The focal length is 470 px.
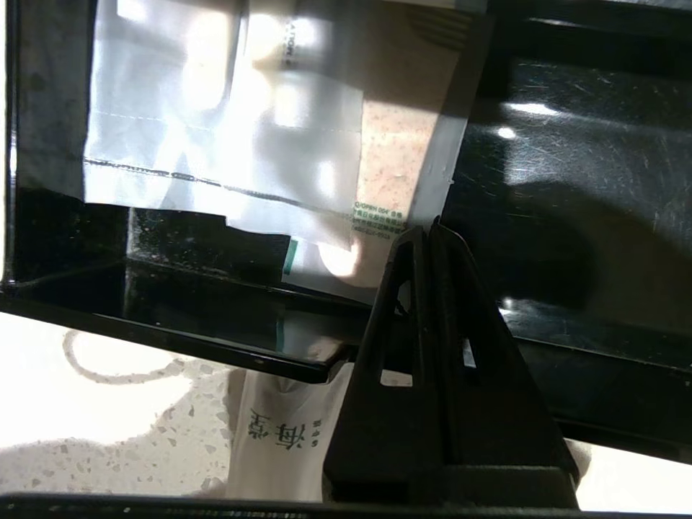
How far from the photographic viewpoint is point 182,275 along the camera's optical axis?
0.15 meters

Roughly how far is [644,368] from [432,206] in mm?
78

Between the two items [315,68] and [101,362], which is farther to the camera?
[101,362]

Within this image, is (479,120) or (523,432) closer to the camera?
(523,432)

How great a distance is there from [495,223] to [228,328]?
79mm

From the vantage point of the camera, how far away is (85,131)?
0.13m

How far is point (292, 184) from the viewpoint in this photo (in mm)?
139

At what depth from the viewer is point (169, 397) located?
0.18 metres

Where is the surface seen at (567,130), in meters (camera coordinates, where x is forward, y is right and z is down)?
(0.126, 0.062, -0.036)

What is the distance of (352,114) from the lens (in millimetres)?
133

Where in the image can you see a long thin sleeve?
[287, 433]

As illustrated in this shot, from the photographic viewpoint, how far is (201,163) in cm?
14.1

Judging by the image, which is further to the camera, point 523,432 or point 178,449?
point 178,449

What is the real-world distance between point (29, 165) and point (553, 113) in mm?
135

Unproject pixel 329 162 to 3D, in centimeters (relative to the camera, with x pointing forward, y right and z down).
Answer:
(13.6, -0.4, -2.8)

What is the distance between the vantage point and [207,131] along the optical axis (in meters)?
0.14

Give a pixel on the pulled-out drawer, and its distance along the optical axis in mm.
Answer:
[647,215], 124 mm

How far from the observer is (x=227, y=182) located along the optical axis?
0.14 meters

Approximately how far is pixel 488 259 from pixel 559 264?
21 mm
